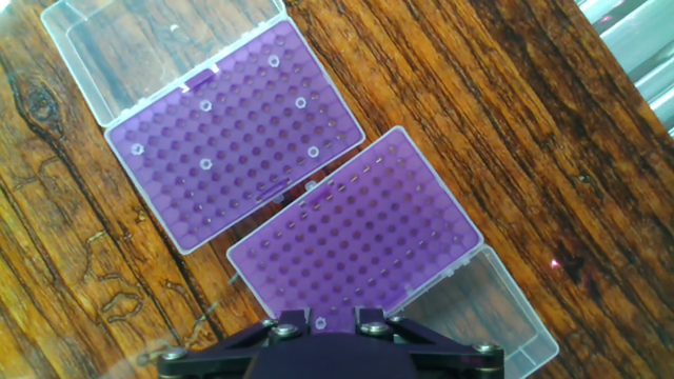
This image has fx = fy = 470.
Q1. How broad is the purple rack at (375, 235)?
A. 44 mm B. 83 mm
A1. B

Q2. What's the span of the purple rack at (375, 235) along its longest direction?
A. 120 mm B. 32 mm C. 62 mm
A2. A

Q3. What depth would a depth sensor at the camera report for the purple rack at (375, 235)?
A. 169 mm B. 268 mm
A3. B

